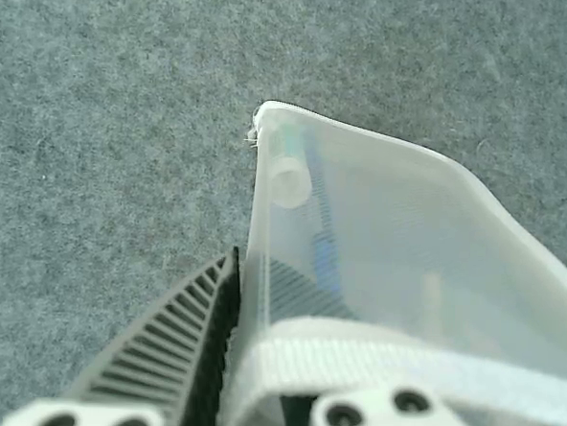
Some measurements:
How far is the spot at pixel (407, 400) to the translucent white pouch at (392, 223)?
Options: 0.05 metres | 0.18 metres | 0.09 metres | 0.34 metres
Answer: 0.18 metres
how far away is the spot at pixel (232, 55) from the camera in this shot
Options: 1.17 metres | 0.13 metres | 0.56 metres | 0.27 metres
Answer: 0.27 metres
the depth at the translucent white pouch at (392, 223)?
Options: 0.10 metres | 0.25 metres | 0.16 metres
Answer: 0.25 metres
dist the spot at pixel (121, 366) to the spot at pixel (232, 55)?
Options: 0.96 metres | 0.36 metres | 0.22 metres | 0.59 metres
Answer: 0.22 metres
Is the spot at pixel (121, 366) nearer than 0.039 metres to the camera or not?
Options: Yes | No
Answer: No
